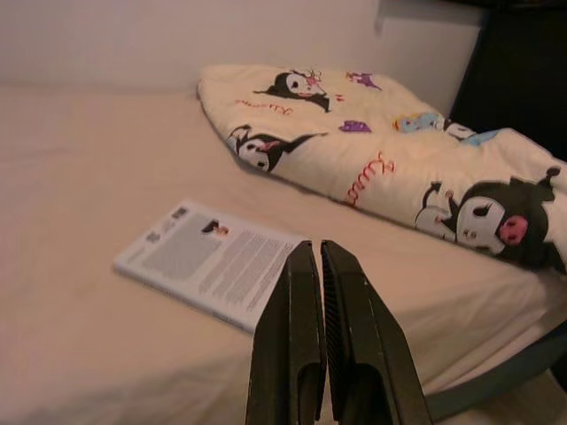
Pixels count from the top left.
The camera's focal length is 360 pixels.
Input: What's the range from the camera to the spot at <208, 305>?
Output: About 15.6 in from the camera.
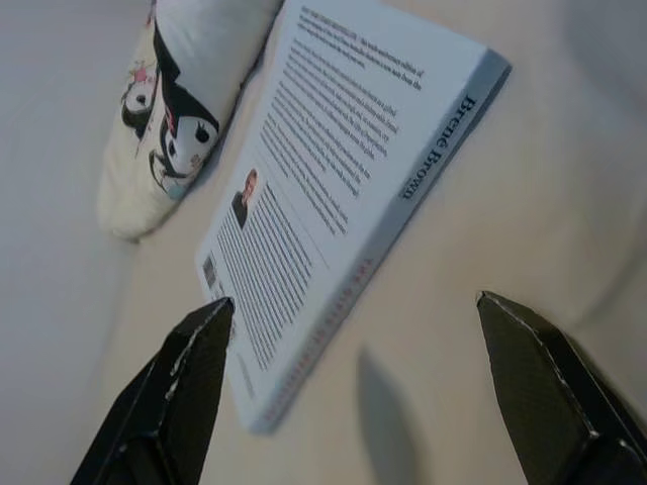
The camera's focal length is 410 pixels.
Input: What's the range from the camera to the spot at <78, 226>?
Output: About 32.6 in from the camera.
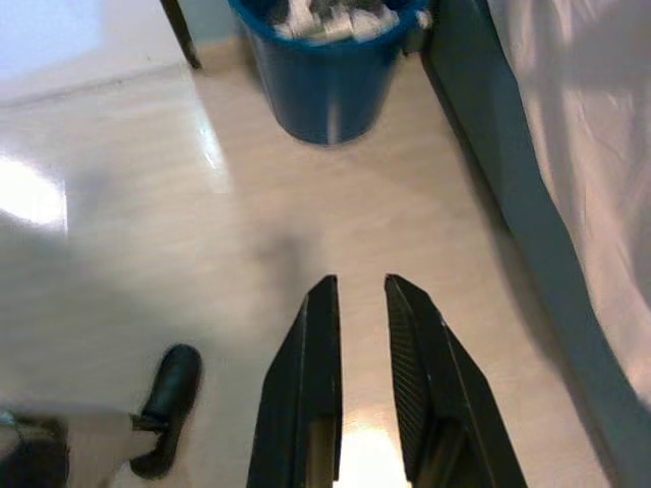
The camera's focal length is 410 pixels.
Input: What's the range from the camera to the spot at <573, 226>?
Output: About 19.0 in from the camera.
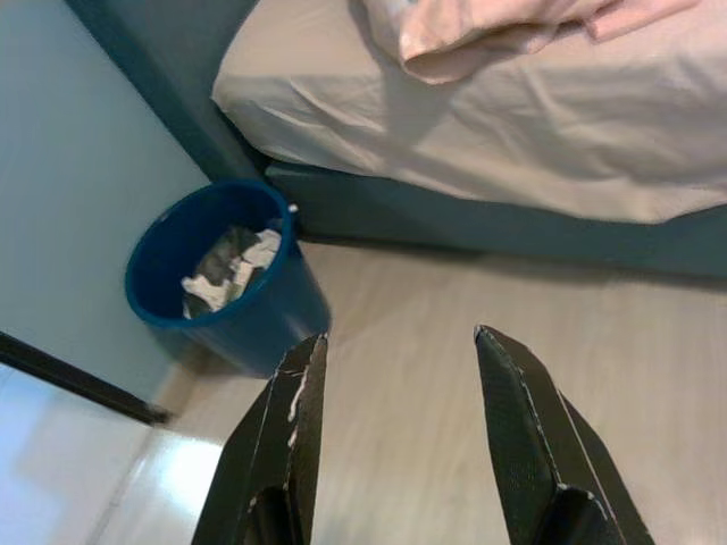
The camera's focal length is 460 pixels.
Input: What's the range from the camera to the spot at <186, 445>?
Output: About 34.8 in from the camera.
